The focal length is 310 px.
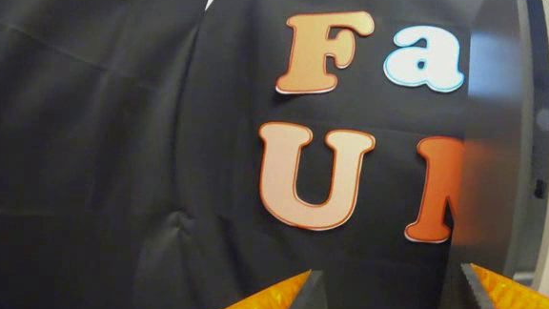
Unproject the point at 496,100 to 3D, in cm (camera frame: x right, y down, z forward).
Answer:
(33.2, -9.3, 36.7)

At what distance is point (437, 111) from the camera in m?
0.70

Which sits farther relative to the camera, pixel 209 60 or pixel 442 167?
pixel 209 60

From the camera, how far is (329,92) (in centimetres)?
82.4

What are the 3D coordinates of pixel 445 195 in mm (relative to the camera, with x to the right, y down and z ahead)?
(410, 125, 655)

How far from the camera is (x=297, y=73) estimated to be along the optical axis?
2.844 ft

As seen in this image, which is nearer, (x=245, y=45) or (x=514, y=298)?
(x=514, y=298)

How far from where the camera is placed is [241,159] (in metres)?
0.93

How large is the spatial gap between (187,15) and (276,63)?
0.38 m

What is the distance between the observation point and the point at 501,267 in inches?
10.24

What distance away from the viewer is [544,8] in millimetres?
238

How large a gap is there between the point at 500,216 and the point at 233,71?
2.851 feet

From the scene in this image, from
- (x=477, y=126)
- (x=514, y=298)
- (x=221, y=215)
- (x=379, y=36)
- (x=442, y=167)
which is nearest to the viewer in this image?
(x=514, y=298)

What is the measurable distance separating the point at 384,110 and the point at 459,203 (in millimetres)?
344

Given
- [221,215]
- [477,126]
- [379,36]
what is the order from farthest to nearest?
1. [221,215]
2. [379,36]
3. [477,126]

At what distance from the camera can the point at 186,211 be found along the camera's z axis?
0.90 meters

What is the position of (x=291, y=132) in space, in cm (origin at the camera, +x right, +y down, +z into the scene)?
(4.5, -7.0, 84.4)

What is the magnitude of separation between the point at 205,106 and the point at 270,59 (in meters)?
0.26

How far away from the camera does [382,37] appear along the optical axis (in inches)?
31.11

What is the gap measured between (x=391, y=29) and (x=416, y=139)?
1.295ft

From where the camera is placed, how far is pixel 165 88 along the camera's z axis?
881 mm

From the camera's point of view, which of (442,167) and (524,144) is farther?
(442,167)

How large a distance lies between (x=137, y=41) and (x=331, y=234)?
0.80 m
